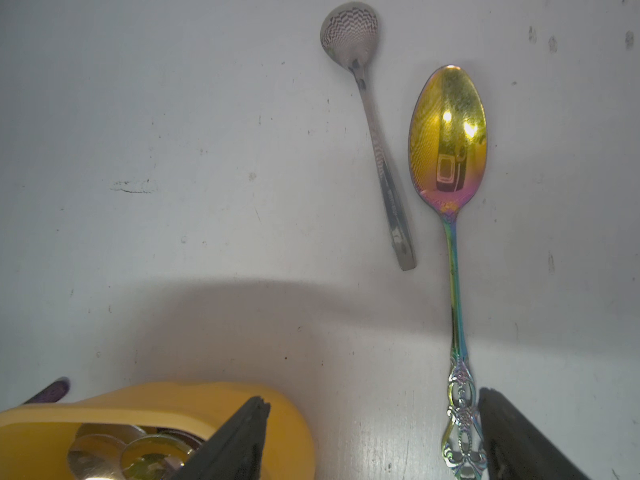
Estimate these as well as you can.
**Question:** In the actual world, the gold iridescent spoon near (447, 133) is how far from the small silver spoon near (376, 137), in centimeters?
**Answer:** ~4.5 cm

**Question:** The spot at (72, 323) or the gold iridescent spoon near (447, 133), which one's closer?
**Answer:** the gold iridescent spoon near (447, 133)

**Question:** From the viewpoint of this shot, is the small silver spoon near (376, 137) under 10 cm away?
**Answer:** no

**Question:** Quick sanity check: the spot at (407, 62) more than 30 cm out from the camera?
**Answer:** no

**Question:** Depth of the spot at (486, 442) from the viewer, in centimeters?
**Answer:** ~7.6 cm

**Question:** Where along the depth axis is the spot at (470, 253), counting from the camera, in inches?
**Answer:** ~5.8 in

